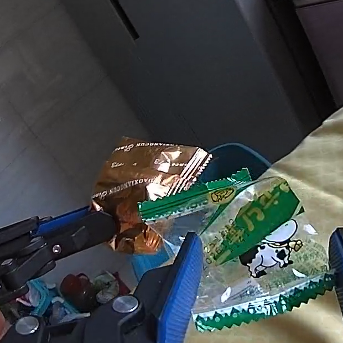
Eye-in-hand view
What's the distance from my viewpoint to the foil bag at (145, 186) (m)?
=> 0.201 meters
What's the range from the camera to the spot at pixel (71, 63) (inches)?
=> 55.2 inches
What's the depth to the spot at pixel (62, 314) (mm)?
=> 1336 millimeters
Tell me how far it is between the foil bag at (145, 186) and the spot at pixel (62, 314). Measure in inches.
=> 54.0 inches
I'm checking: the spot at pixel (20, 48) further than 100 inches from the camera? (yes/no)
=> no
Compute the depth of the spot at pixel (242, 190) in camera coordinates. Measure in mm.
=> 138 millimeters
